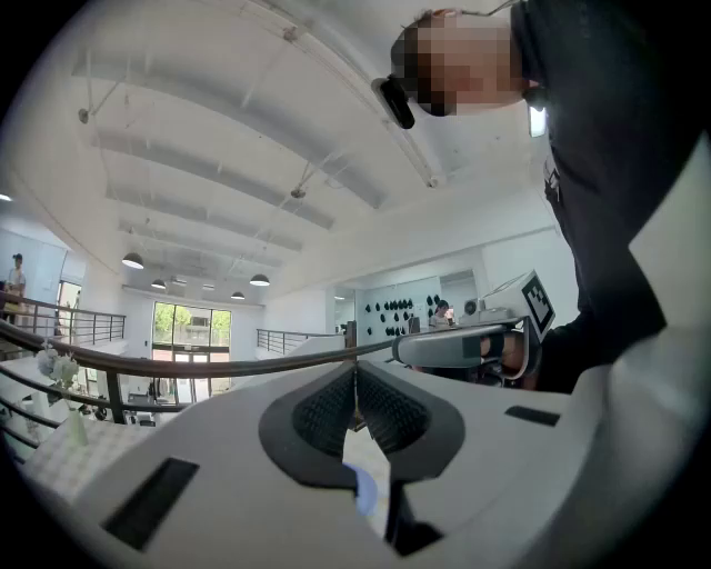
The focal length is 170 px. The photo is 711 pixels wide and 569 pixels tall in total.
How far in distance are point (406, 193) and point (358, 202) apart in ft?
3.145

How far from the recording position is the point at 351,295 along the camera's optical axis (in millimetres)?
5157

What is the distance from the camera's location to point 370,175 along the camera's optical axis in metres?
2.631

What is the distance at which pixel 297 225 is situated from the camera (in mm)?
3840

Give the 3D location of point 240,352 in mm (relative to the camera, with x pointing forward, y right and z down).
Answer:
(5511, -4440, 2814)

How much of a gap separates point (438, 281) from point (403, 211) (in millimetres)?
2115

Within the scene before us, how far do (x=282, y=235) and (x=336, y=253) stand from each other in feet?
5.359

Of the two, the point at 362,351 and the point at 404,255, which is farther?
the point at 404,255

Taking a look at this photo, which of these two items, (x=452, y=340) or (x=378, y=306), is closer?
(x=452, y=340)

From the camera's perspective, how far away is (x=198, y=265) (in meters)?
4.605

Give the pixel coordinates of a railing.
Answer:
(168, 366)

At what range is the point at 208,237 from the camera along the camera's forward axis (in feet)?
12.137

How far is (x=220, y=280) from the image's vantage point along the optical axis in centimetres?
525.7

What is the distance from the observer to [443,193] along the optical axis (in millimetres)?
2529

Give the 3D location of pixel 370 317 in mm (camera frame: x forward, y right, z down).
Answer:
(5061, 476, 1126)

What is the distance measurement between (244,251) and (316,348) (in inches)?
153.75

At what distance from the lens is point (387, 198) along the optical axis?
125.22 inches

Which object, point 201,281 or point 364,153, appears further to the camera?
point 201,281
